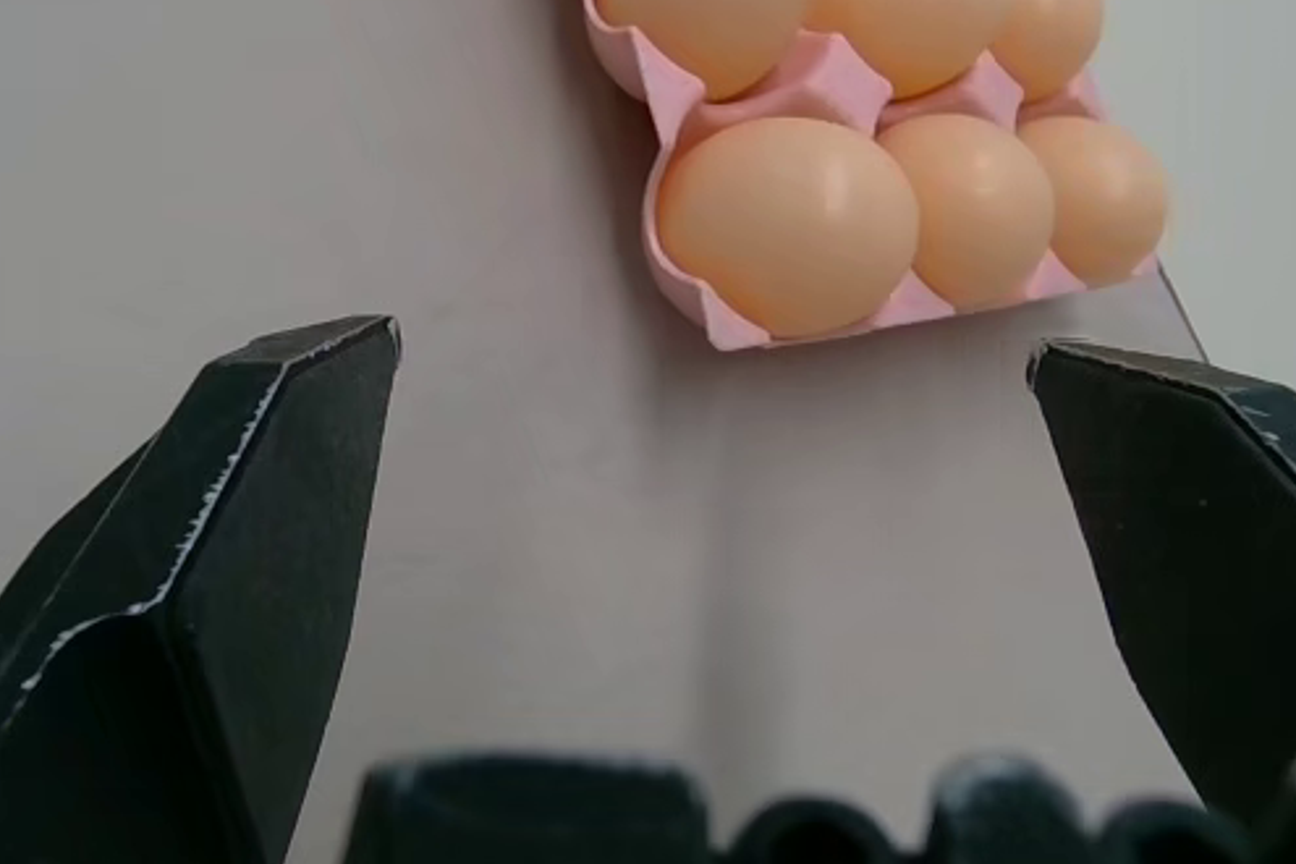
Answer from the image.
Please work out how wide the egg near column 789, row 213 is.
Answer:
I'd say 4.2 cm.
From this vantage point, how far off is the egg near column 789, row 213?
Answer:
That's 17.4 cm.
